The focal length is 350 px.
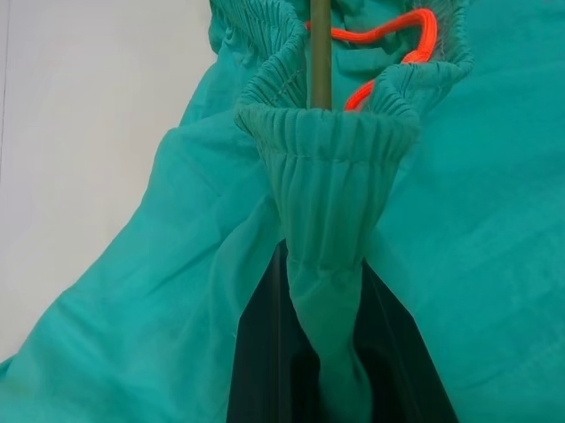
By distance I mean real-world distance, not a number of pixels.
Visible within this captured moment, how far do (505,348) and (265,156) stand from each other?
103 mm

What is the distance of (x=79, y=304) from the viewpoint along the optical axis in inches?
5.88

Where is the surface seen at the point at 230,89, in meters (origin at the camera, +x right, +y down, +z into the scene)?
(-0.024, -0.057, 0.163)

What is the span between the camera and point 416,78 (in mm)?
86

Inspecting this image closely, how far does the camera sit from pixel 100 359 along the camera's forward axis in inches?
5.33

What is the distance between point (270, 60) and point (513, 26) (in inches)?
5.16

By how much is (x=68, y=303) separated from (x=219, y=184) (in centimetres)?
8.6

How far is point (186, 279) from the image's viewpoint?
5.37 inches

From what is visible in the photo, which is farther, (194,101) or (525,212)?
(194,101)

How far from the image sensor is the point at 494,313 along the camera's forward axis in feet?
0.372

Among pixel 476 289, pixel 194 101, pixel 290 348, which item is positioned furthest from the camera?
pixel 194 101

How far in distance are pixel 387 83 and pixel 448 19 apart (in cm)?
5.4

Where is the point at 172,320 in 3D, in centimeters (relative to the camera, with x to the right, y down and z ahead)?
(-4.2, 4.2, 13.3)

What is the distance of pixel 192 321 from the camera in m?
0.125

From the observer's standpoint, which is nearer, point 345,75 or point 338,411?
point 338,411

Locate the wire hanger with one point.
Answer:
(320, 51)

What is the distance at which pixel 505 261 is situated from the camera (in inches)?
4.64

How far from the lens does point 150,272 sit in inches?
5.68
